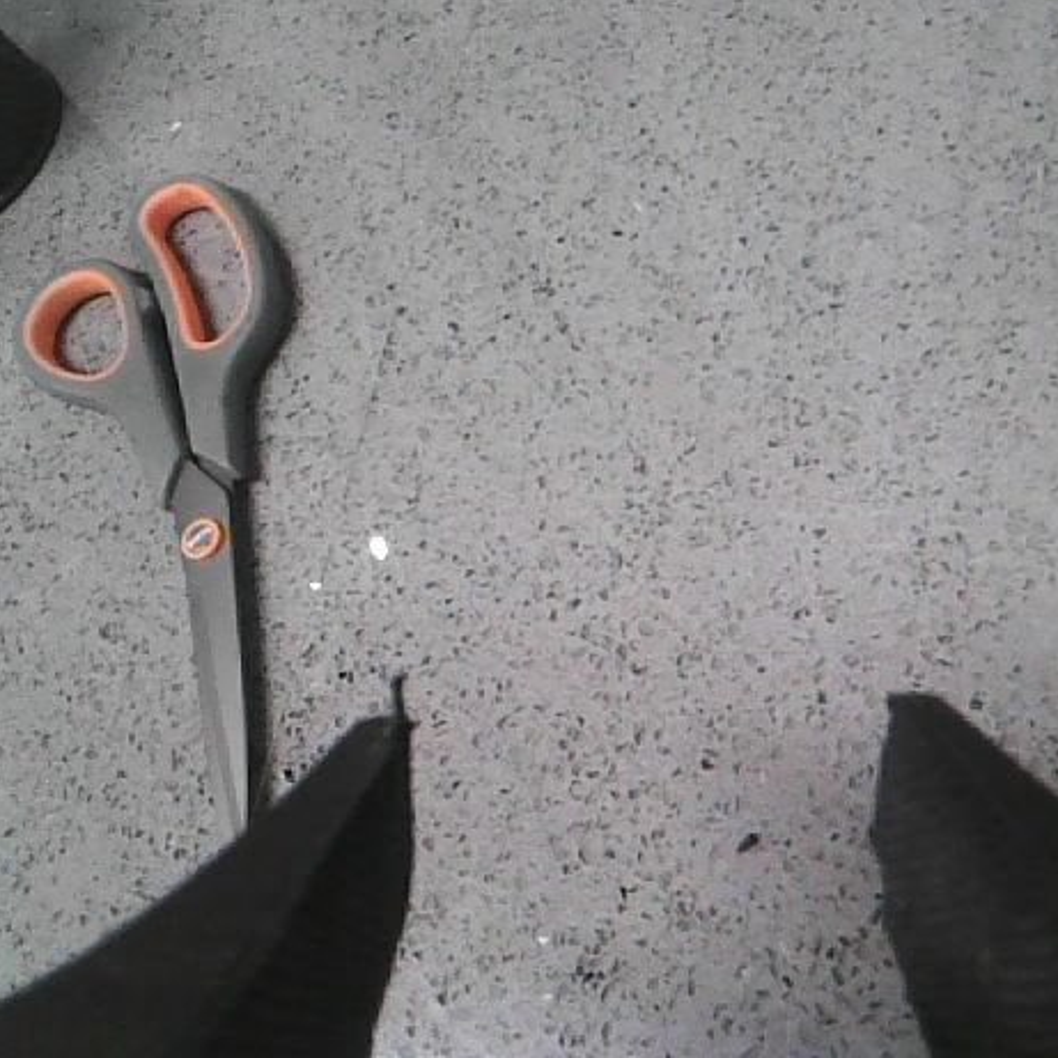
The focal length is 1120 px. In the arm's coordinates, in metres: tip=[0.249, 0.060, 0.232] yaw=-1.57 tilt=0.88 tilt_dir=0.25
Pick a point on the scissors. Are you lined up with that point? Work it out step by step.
Scissors: pixel (177, 382)
Spot straight below the gripper: (831, 914)
Error right in the picture ≈ -0.160 m
Error up in the picture ≈ 0.142 m
Picture right, in the arm's axes = (cos(yaw), sin(yaw)) = (cos(-1.57), sin(-1.57)) = (0.001, -1.000)
Picture up, in the arm's axes = (-sin(yaw), cos(yaw)) = (1.000, 0.001)
Move = error right × picture right + error up × picture up = -0.160 × (0.001, -1.000) + 0.142 × (1.000, 0.001) = (0.142, 0.160) m
Target = tip + move = (0.249, 0.060) + (0.142, 0.160) = (0.391, 0.220) m
Distance to move = √(0.142² + 0.160²) = 0.214 m
Lined up (within 0.02 m)? 0.214 ≥ 0.02, so no
